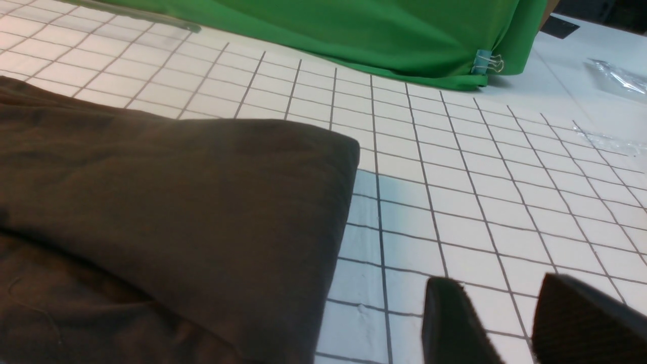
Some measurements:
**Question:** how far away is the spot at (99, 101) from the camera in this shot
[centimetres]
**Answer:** 41.9 cm

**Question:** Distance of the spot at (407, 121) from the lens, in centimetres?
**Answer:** 51.6 cm

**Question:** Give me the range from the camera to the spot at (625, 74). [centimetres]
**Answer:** 83.0 cm

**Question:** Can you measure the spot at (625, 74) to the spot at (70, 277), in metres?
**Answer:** 0.928 m

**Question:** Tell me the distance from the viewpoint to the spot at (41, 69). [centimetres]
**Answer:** 44.2 cm

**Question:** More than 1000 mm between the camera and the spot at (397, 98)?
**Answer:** no

